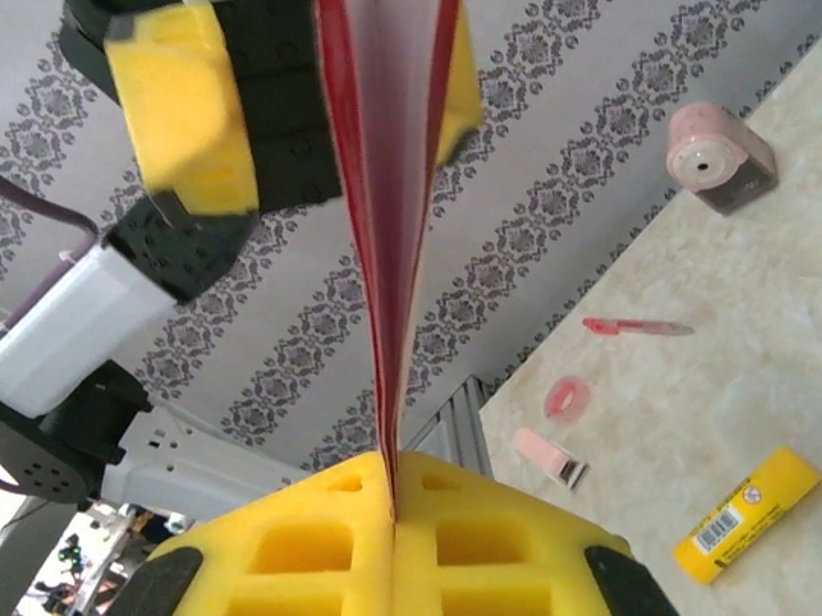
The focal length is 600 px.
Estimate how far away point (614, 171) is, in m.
0.701
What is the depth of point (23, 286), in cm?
75.7
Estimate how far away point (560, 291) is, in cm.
75.6
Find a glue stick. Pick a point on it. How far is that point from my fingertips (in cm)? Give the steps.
Where the fingertips would meet: pixel (389, 483), depth ≈ 9.3 cm
Glue stick: pixel (786, 478), depth ≈ 33.9 cm
Ahead = object depth - fingertip depth = 33.9 - 9.3 = 24.6 cm
Right of the fingertips ≈ 22.9 cm
Down from the fingertips ≈ 9.1 cm
Total distance = √(ahead² + right² + down²) = √(24.6² + 22.9² + 9.1²) = 34.8 cm
